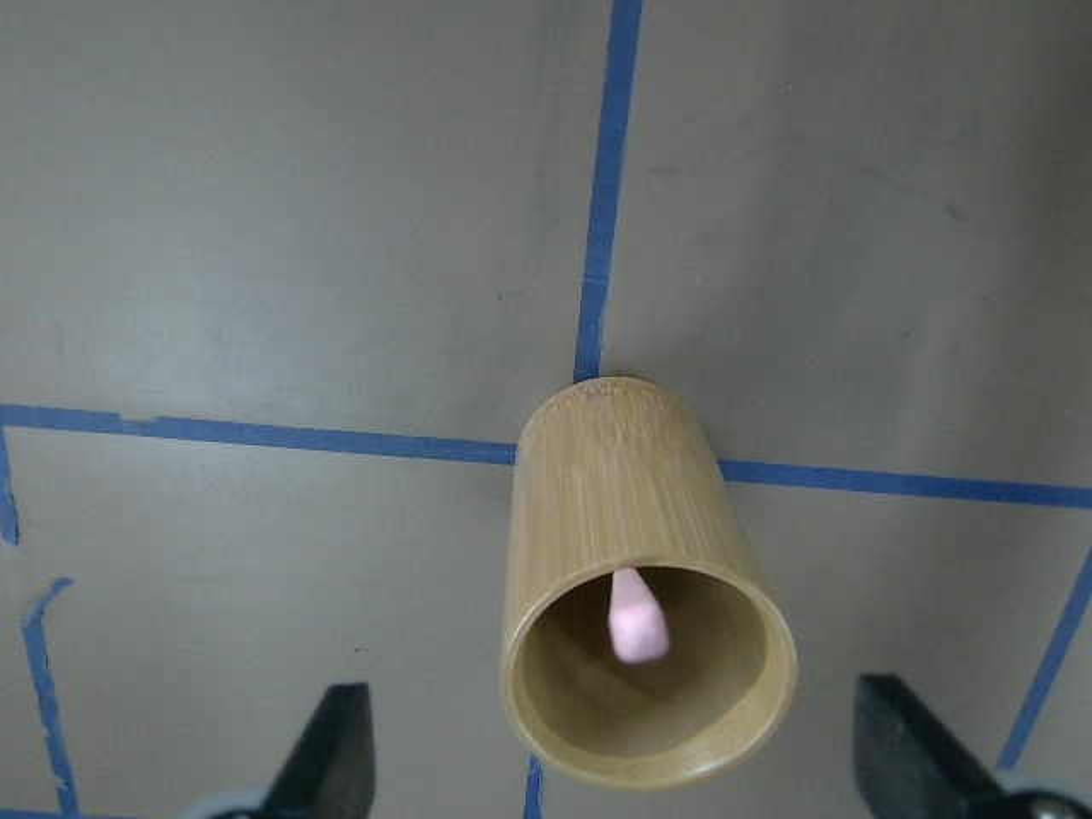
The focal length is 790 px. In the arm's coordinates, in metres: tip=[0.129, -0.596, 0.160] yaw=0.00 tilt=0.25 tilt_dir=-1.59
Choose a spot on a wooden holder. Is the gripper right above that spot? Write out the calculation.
Wooden holder: at (620, 485)
Where the gripper would land: (594, 558)
Offset right in the image ≈ 0.009 m
Offset up in the image ≈ 0.005 m
Image right, in the arm's axes = (cos(yaw), sin(yaw)) = (cos(0.00), sin(0.00)) = (1.000, 0.000)
Image up, in the arm's axes = (-sin(yaw), cos(yaw)) = (0.000, 1.000)
Move = offset right · image right + offset up · image up = 0.009 · (1.000, 0.000) + 0.005 · (0.000, 1.000) = (0.009, 0.005) m
Goal = tip + move = (0.129, -0.596) + (0.009, 0.005) = (0.138, -0.591) m
Length of the move = √(0.009² + 0.005²) = 0.010 m
Lined up (within 0.02 m)? 0.010 < 0.02, so yes
